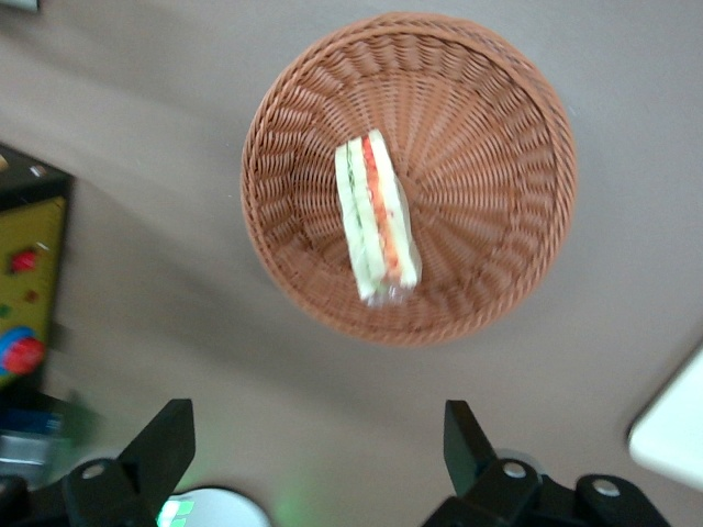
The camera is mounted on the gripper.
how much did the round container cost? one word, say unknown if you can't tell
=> Unknown
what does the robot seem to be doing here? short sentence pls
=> It looks like it's picking up a sandwich from a basket or placing one in it.
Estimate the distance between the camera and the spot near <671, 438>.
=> About 0.487 meters.
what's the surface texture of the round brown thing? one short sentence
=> It has a woven, wicker-like texture.
